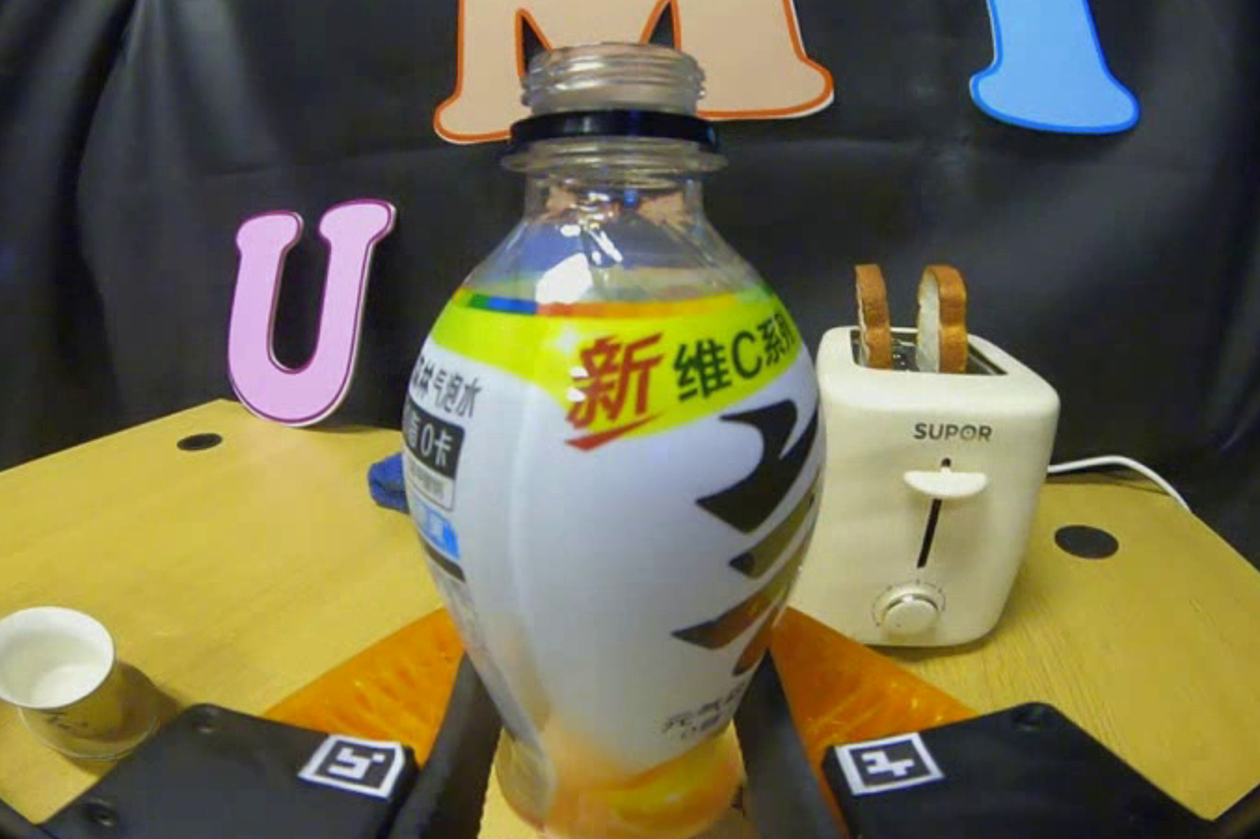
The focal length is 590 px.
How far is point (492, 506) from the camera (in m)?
0.063
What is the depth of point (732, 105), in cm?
47.3
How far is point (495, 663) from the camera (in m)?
0.075
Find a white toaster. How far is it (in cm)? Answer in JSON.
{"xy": [933, 434], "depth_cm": 21.2}
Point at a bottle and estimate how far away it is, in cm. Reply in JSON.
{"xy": [611, 419], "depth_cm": 6.1}
